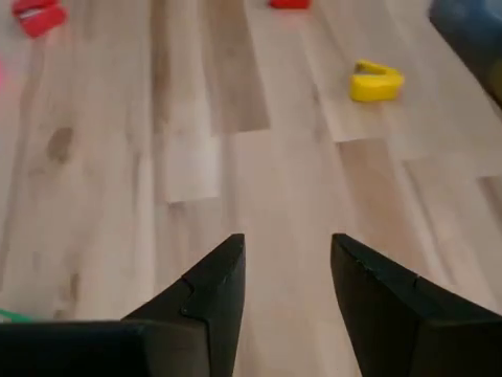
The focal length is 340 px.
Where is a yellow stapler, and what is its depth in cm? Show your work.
Pixel: (378, 80)
Edges: (352, 78), (397, 91)
Apparent span = √((397 - 352)² + (91 - 78)²) = 47 px
True span ≈ 3.7 cm
Distance from the camera = focal length × true span / apparent span = 340 × 3.7 / 47 = 26.8 cm
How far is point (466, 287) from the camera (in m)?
0.204
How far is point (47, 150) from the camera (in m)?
0.241
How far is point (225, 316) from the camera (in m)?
0.073
